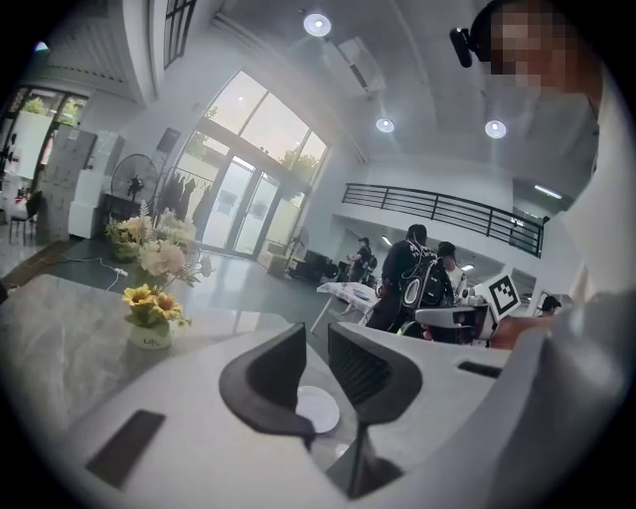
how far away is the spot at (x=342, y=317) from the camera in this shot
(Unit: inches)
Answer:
69.7 inches
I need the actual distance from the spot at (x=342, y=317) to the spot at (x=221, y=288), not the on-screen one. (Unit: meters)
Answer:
1.878 meters
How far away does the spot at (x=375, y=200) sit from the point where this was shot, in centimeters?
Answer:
469.1 centimeters
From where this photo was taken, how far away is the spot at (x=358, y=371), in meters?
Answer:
0.069 meters
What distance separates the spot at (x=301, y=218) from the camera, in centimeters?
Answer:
466.8 centimeters
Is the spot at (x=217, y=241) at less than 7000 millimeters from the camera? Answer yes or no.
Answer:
yes
